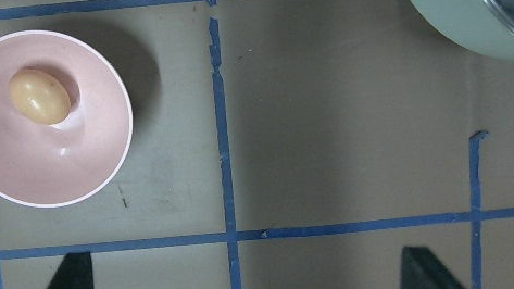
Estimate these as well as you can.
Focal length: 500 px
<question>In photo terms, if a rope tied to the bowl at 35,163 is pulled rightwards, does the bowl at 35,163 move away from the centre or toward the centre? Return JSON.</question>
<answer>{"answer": "toward the centre"}</answer>
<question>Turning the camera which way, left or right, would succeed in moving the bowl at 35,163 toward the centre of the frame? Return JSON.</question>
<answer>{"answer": "left"}</answer>
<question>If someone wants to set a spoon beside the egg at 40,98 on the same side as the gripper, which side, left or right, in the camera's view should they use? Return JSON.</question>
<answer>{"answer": "right"}</answer>
